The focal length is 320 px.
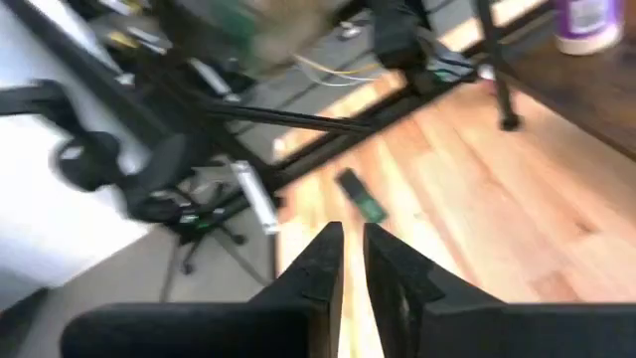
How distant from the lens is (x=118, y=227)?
263.4cm

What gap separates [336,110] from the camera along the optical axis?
2.502 ft

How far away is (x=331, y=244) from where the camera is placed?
3.39 inches

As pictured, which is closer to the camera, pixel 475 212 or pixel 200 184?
pixel 475 212

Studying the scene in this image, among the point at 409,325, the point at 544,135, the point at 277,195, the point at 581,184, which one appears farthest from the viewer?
the point at 277,195

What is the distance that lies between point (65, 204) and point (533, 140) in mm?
2986

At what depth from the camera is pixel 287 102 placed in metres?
2.731

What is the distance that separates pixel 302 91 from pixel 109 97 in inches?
56.27

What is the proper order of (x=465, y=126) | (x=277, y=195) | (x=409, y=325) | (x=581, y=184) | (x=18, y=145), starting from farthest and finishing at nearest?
(x=18, y=145), (x=277, y=195), (x=465, y=126), (x=581, y=184), (x=409, y=325)

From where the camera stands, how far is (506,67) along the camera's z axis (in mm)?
389

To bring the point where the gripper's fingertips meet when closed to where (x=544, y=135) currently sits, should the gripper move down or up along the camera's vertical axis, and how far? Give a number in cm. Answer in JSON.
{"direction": "up", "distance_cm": 7.9}

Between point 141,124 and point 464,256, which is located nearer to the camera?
point 464,256

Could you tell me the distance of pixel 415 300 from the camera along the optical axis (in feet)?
0.201

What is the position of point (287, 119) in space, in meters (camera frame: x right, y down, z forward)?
(-0.066, -0.110, 0.583)

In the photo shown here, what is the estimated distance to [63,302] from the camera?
273.0 centimetres

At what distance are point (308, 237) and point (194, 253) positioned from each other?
71.68 inches

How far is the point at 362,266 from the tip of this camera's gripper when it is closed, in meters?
0.369

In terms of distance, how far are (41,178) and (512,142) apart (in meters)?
2.897

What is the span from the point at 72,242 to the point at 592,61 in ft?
10.854

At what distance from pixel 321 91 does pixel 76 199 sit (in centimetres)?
203.2

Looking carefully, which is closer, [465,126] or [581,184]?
[581,184]

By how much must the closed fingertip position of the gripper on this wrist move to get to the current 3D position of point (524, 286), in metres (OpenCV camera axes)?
(0.199, 0.093, 0.227)

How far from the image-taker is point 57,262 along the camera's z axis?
2657 millimetres

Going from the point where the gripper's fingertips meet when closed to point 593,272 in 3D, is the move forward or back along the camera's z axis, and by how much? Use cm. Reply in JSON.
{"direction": "forward", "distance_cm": 20.3}

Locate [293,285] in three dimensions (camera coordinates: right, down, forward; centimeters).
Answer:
(-0.6, 2.1, 6.4)

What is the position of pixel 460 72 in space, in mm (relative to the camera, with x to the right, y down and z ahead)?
(242, -193, 571)

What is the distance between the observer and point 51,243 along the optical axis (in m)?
2.547
